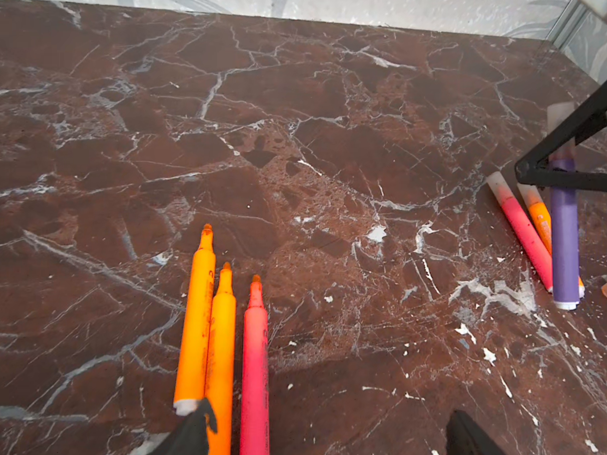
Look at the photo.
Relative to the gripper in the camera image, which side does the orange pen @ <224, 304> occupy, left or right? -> left
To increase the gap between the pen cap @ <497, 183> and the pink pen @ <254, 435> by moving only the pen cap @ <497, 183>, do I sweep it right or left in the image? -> right
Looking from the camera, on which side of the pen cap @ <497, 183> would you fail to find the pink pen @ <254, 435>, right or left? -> right
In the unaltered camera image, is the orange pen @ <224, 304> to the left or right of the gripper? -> left
